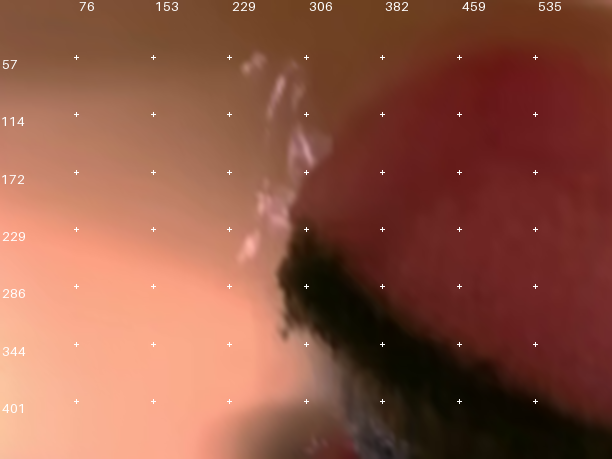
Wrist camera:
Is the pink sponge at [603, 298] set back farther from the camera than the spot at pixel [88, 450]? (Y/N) N.
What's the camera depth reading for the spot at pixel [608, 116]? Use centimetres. 6.7 cm.
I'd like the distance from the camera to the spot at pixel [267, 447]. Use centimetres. 11.5 cm.
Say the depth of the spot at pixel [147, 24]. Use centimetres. 7.4 cm.
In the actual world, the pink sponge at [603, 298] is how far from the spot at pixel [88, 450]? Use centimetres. 7.8 cm.
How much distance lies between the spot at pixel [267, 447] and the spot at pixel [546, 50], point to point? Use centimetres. 6.8 cm.
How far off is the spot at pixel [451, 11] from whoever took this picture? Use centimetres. 6.9 cm.
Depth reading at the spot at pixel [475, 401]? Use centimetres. 6.8 cm.
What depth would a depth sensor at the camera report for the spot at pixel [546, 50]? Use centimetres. 7.0 cm.
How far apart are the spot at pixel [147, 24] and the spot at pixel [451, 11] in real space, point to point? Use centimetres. 2.6 cm.
